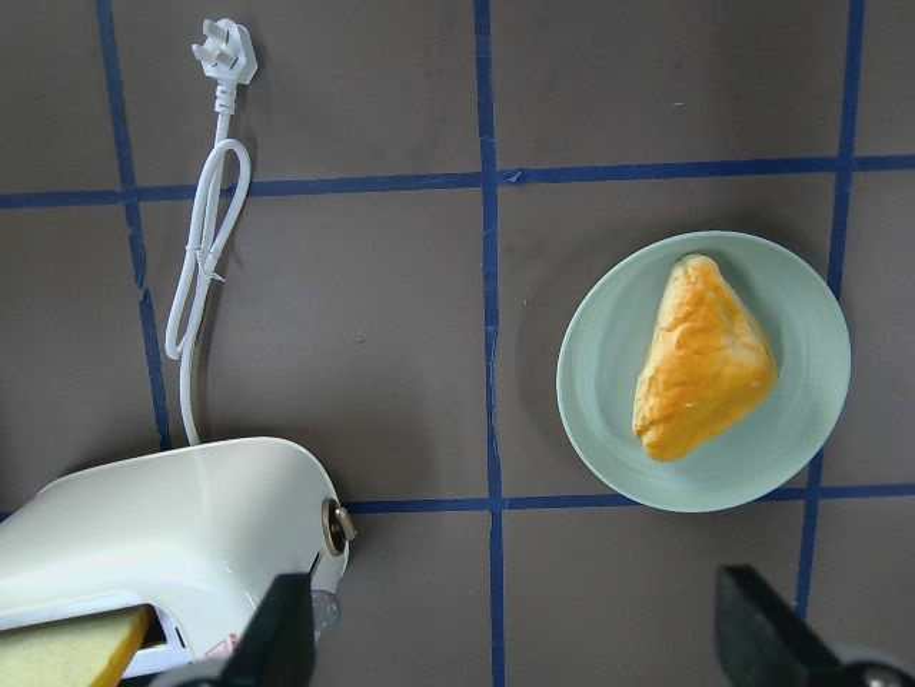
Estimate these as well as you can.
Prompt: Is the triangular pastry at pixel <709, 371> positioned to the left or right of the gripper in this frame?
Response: Right

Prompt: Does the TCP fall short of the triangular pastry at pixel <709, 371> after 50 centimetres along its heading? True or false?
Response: False

